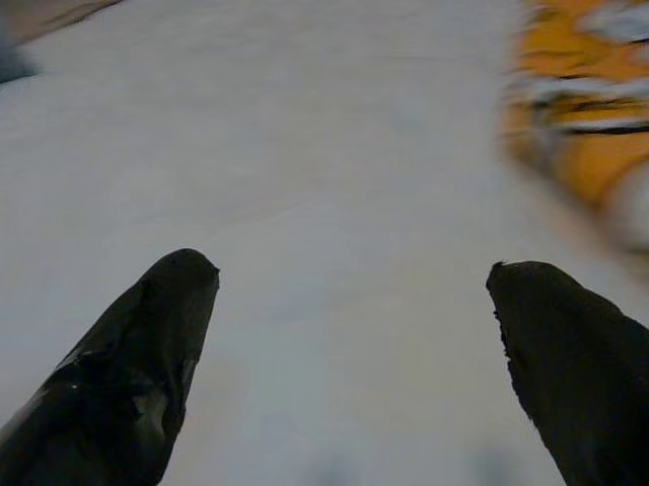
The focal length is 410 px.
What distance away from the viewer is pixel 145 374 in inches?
2.51

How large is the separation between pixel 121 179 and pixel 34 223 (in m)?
0.09

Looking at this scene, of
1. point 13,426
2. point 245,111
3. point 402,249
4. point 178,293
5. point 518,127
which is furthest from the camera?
point 245,111

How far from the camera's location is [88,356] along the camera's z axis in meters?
0.06

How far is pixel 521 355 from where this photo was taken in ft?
0.28

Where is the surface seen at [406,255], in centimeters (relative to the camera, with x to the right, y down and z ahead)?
(6.1, 1.2, 30.7)

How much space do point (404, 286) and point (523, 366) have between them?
20.3 centimetres

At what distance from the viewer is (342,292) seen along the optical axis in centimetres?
29.1

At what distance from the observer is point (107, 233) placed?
358mm

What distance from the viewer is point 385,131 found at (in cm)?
43.1

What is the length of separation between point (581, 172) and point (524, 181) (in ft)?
0.15

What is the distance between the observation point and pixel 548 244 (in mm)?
299

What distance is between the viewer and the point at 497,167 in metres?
0.37

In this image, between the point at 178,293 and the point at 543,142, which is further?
the point at 543,142

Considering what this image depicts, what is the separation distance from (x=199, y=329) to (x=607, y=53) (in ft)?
1.90

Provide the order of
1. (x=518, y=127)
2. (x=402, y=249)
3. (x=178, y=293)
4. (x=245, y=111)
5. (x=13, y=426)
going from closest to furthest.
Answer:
(x=13, y=426), (x=178, y=293), (x=402, y=249), (x=518, y=127), (x=245, y=111)

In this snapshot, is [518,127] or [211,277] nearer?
[211,277]

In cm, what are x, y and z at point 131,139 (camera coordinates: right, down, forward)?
(-22.3, -11.6, 46.9)

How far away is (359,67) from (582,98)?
0.892 feet

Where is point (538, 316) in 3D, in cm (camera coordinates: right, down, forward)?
(4.2, 1.5, 8.0)

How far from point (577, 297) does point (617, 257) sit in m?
0.26

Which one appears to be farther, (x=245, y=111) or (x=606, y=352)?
(x=245, y=111)

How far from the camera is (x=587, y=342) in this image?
6.8 cm
